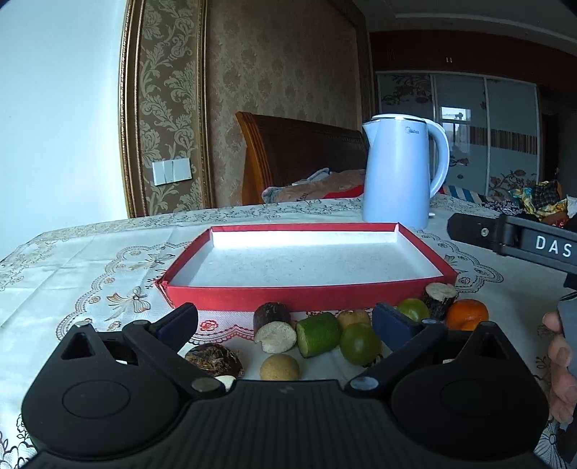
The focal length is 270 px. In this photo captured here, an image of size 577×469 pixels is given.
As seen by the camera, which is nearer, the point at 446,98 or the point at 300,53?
the point at 300,53

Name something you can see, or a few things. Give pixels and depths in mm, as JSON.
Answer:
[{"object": "pale blue kettle", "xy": [400, 173], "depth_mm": 484}, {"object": "brown taro", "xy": [214, 359], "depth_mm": 177}, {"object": "cucumber chunk", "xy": [319, 334], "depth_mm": 200}, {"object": "green citrus", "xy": [360, 343], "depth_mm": 187}, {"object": "round tan fruit", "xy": [280, 368], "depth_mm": 171}, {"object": "wooden chair", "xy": [299, 152], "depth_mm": 1601}]

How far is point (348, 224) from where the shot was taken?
1.426ft

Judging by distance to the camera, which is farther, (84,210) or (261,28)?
(261,28)

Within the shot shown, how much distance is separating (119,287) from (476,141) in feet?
12.655

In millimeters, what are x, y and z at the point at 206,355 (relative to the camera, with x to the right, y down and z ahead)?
(-58, 85, 180)

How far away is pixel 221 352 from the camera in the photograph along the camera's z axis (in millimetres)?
185

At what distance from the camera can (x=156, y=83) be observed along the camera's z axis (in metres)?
0.821

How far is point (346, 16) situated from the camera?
6.879 ft

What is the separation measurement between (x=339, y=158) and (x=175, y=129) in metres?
1.445

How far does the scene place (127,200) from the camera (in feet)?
2.740

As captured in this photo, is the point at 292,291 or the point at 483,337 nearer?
the point at 483,337

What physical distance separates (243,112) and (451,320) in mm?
1336

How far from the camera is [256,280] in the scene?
0.334 metres

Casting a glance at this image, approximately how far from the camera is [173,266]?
0.300 metres

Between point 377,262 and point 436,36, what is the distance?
401.4cm

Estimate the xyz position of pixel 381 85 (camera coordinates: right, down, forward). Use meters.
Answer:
(1.365, -2.211, 3.240)

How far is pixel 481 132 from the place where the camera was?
2619 mm
